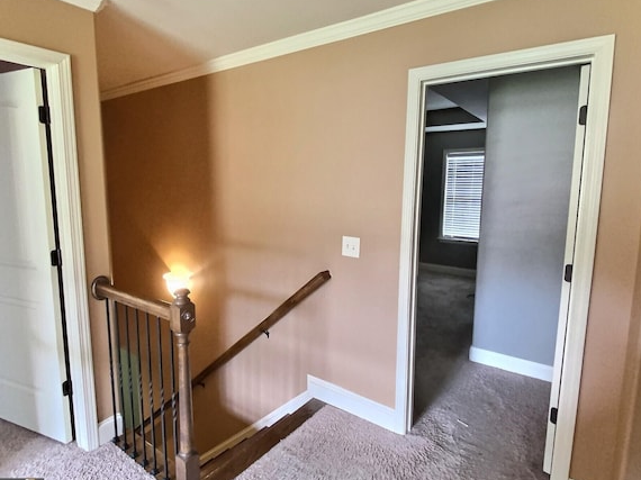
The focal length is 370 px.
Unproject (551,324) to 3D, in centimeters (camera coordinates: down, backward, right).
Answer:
(65, -287, 178)

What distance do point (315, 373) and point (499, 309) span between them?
1.62 meters

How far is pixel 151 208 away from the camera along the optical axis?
3679 mm

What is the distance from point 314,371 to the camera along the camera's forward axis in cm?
267

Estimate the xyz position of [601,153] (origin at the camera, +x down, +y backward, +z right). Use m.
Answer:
(-0.37, -1.56, 1.18)

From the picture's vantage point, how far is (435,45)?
6.35ft

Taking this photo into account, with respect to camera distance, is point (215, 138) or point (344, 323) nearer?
point (344, 323)

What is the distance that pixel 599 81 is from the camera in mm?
1539

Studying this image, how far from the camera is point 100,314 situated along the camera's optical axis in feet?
6.93

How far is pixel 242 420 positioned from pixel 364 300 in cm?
177

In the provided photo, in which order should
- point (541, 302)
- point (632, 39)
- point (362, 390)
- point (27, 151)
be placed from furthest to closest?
point (541, 302) > point (362, 390) > point (27, 151) > point (632, 39)

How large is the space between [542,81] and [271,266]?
2.41 metres

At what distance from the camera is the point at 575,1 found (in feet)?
5.15

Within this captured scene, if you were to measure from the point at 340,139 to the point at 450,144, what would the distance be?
4621 mm

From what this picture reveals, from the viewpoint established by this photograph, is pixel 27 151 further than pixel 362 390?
No

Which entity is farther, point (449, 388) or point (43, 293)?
point (449, 388)

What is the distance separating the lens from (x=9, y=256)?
2.10m

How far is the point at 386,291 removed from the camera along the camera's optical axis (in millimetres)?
2253

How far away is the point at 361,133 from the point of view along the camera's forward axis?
2.24 m

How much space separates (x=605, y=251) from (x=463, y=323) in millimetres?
2812

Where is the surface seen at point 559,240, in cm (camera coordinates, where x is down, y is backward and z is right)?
(0, -279, 180)

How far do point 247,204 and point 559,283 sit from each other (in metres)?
2.45

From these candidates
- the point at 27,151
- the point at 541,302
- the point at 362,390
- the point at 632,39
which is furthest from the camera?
the point at 541,302
